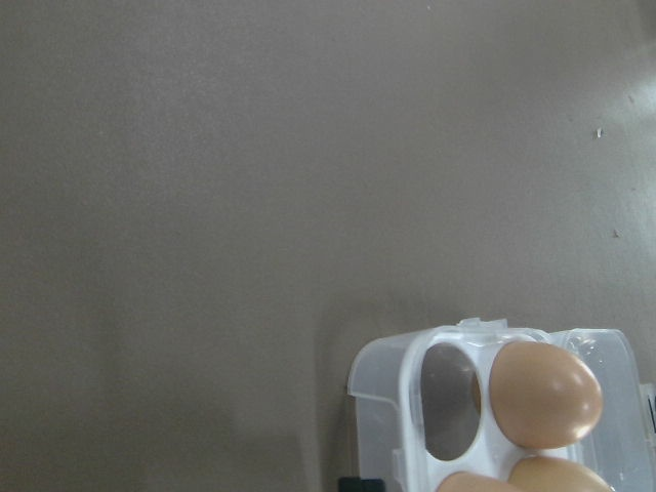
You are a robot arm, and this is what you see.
Tell me the distance from the viewpoint to the point at <542, 418>. Report lengths in inches.
~7.1 inches
Report the depth value at the point at <226, 296>. Report lengths in inches.
~6.6 inches
hey which is further back, the point at <587, 400> or the point at <504, 287>
the point at <504, 287>
How far does the point at <273, 107> lie from the point of view of this shot (inches)?
~7.8 inches
distance from the point at <542, 418> to the point at <587, 400> (inches)?
~0.7 inches
